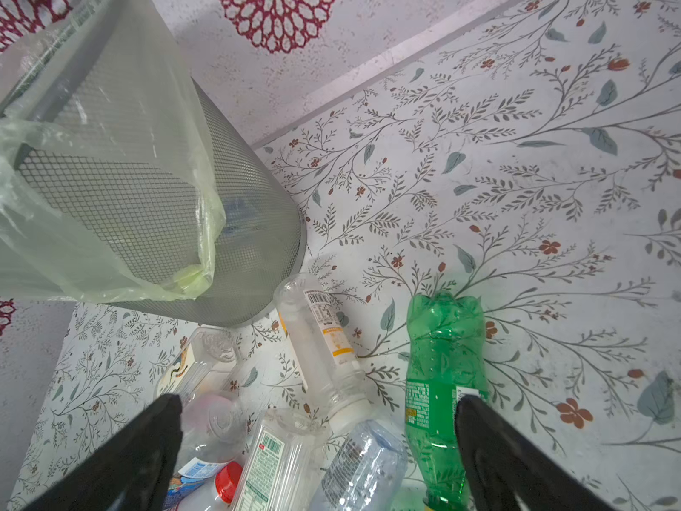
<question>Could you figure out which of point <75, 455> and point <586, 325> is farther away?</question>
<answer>Point <75, 455> lies farther out.</answer>
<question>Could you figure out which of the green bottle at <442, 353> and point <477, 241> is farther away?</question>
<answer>Point <477, 241> lies farther out.</answer>
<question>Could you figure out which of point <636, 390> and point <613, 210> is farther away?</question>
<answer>Point <613, 210> lies farther out.</answer>
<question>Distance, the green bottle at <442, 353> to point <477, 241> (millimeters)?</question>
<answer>About 130 millimeters apart.</answer>
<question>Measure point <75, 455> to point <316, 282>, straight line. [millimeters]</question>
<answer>Estimated: 499 millimeters.</answer>
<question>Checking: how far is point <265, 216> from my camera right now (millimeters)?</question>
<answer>About 323 millimeters.</answer>
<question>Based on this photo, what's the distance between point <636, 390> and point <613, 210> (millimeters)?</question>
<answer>Around 137 millimeters, point to point.</answer>
